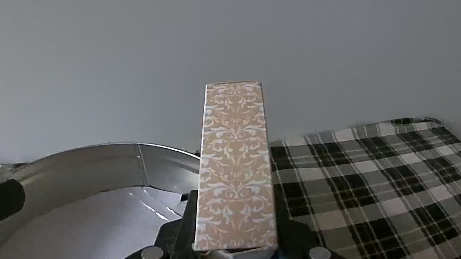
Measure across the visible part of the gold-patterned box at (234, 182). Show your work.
Physical span ~ 2.4 cm
Edge pixels: (198, 184), (272, 181)
Apparent span = sqrt((272 - 198)**2 + (184 - 181)**2) = 74 px
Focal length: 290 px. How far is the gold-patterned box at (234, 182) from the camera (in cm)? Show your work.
Distance = focal length * physical span / apparent span = 290 * 2.4 / 74 = 9.4 cm
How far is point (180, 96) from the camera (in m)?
0.324
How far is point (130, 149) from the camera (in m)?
0.256
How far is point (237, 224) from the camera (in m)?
0.082
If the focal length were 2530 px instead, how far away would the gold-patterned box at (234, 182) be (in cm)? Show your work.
Distance = focal length * physical span / apparent span = 2530 * 2.4 / 74 = 82.1 cm
